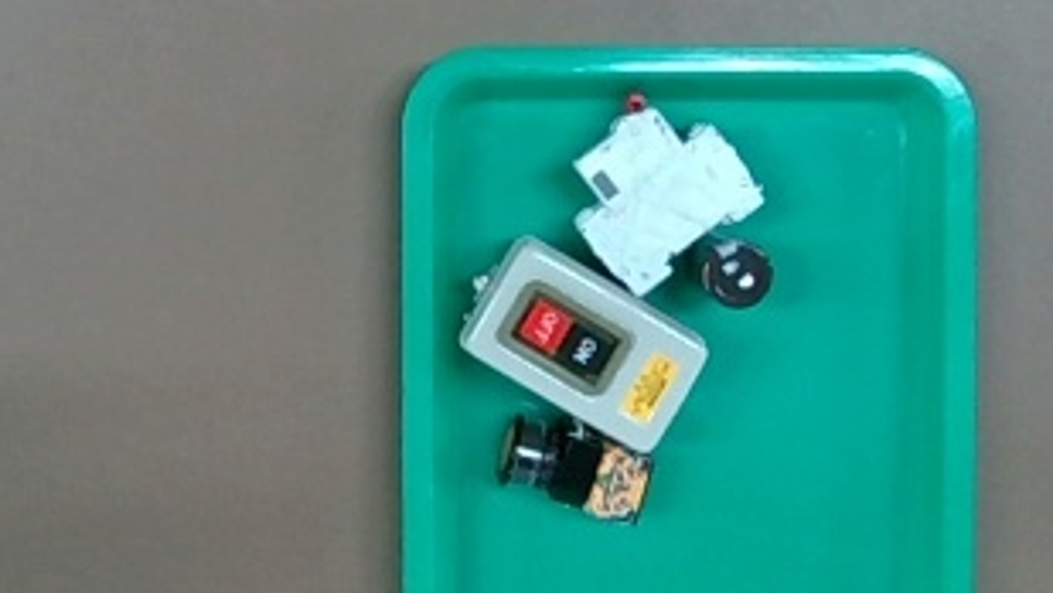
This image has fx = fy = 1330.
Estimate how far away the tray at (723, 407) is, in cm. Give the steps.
Actual size ≈ 26.2 cm
Edge pixels: (403, 407), (972, 407)
Apparent size = 972 - 403 = 569 px
Distance from the camera = focal length · actual size / apparent size = 1330 · 26.2 / 569 = 61.2 cm
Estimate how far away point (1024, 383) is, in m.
0.64
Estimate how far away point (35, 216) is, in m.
0.63
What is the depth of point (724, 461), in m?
0.63
